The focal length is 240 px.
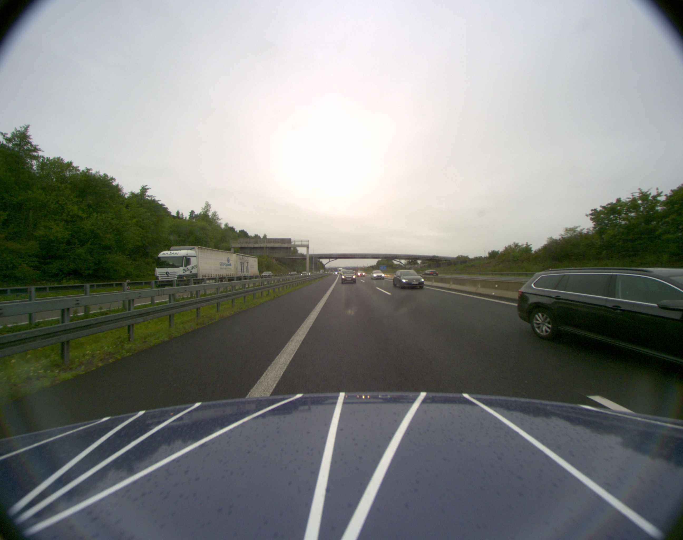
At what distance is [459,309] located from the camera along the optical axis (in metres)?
9.55

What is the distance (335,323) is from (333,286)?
1679 cm

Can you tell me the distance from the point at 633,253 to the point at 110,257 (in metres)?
56.6

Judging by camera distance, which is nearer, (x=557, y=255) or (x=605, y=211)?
(x=605, y=211)

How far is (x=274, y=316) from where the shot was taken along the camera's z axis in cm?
911

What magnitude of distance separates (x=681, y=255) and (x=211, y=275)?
154ft

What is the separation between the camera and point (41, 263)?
21.1 meters

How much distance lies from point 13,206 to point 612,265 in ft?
212

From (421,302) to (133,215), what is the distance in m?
40.0

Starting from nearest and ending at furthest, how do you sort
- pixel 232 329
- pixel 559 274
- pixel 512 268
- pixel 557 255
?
pixel 232 329, pixel 559 274, pixel 557 255, pixel 512 268

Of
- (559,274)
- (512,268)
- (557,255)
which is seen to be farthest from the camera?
(512,268)

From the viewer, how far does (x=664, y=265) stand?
74.2 ft

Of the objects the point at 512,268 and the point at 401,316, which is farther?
the point at 512,268

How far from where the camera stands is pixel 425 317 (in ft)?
27.1

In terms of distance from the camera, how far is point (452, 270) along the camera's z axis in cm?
6782

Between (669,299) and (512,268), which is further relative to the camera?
(512,268)

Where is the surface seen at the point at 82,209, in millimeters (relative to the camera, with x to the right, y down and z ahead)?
(-27232, -6600, 25089)

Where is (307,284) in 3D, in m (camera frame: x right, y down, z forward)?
(-4.18, 1.35, 28.20)

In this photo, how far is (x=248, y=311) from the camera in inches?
426

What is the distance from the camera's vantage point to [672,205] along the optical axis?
24579mm

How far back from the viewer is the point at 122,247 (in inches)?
1072

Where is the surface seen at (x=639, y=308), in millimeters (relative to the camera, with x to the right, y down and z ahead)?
(5103, 610, 4133)

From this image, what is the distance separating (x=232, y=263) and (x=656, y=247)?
4732cm
